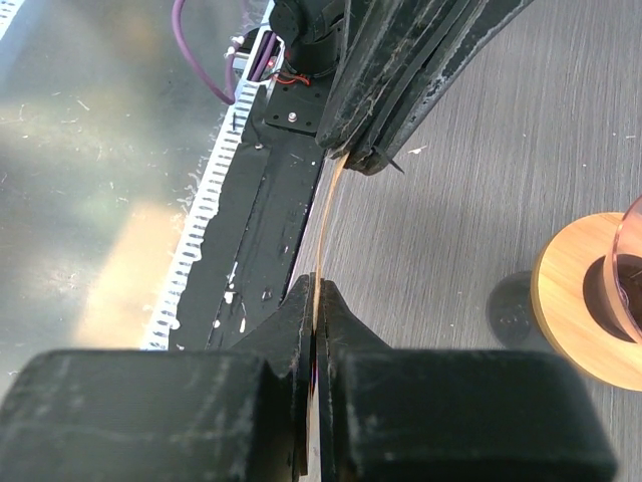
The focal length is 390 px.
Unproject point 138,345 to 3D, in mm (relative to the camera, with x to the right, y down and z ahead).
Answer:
(-189, 108, 402)

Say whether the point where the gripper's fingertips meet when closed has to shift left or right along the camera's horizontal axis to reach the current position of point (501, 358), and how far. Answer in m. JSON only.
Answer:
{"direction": "right", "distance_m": 0.019}

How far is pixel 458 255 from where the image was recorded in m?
0.414

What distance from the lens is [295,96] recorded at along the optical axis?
469 millimetres

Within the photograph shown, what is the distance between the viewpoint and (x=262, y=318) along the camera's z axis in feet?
1.329

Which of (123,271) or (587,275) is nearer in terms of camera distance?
(587,275)

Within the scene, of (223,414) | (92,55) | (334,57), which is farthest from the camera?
(92,55)

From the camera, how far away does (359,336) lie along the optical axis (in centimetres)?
8.9

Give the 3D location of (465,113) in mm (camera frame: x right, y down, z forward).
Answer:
(169, -149, 460)

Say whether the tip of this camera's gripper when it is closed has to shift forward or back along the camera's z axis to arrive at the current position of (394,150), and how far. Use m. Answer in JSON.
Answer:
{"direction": "back", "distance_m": 0.041}

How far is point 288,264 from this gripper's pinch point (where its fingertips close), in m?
0.272

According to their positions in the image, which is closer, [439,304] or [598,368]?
[598,368]

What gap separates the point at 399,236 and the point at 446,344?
120 mm

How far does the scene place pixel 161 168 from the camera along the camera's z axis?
1.497 ft

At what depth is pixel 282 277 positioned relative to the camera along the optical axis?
41.6 cm

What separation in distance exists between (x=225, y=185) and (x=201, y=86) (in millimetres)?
139

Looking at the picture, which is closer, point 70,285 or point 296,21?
point 296,21

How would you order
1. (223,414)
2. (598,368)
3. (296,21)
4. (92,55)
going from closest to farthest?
(223,414) < (598,368) < (296,21) < (92,55)

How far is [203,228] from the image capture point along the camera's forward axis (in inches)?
17.08

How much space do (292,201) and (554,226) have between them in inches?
11.19

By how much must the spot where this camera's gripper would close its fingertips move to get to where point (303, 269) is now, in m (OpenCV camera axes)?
(-0.017, 0.013, 0.269)

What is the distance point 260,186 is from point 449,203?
0.693 ft

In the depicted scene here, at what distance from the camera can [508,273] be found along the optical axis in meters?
0.406

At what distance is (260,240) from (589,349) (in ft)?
1.005

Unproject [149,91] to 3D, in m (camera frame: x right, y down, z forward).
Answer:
(-0.215, -0.185, 0.486)

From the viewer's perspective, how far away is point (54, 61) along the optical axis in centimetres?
50.6

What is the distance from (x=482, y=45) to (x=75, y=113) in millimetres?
531
